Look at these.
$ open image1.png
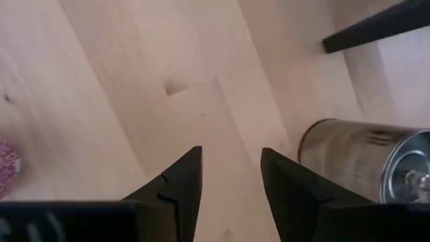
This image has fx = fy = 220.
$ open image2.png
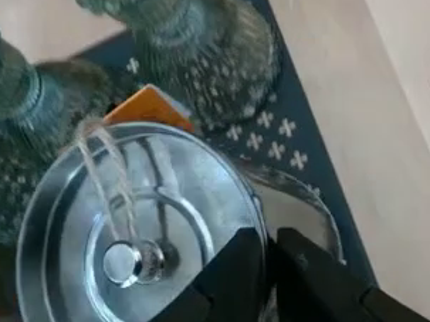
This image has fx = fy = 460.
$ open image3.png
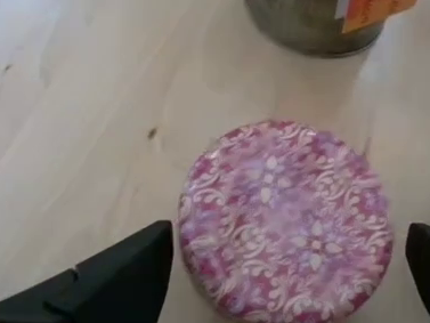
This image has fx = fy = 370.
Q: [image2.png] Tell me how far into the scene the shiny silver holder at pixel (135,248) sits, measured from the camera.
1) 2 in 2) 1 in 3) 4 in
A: 3) 4 in
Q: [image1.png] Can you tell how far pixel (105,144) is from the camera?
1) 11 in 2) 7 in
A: 2) 7 in
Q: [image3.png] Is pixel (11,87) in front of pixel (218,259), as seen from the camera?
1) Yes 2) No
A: 2) No
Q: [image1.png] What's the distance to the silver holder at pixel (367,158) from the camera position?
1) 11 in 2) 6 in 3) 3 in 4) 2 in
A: 2) 6 in
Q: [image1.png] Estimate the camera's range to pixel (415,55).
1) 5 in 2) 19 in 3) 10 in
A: 3) 10 in
